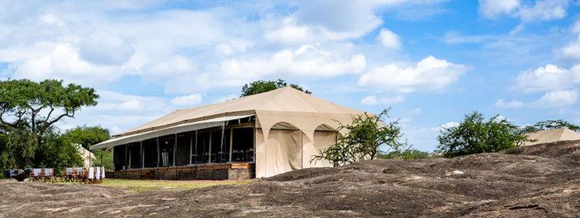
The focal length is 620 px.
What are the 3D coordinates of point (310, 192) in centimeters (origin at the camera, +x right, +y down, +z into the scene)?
(29, 119, 889)

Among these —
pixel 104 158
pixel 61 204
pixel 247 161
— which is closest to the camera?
pixel 61 204

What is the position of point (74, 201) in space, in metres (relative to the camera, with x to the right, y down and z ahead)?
(-4.24, 1.81, 11.91)

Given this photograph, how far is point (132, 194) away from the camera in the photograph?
12207 millimetres

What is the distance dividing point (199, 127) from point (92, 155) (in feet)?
71.5

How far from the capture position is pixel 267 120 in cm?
2900

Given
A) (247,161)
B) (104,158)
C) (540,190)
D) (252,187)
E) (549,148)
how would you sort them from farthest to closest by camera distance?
1. (104,158)
2. (247,161)
3. (549,148)
4. (252,187)
5. (540,190)

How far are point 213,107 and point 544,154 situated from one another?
27880 millimetres

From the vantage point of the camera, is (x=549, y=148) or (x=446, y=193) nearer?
(x=446, y=193)

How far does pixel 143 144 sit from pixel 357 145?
2095 centimetres

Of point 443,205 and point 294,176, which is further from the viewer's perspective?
point 294,176

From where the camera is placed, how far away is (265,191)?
9367 millimetres

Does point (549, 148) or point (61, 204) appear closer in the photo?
point (61, 204)

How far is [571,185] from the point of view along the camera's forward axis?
21.4 ft

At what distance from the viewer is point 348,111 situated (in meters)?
33.6

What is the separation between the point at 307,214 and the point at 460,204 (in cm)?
182

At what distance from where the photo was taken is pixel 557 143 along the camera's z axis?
13.9 meters

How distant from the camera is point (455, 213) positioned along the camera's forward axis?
7070 millimetres

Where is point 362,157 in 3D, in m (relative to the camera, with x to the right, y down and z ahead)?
(2.73, 1.82, 23.56)

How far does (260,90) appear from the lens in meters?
55.1

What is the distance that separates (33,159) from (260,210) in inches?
1134

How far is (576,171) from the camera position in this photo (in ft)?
31.1

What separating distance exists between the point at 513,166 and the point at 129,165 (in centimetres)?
3681
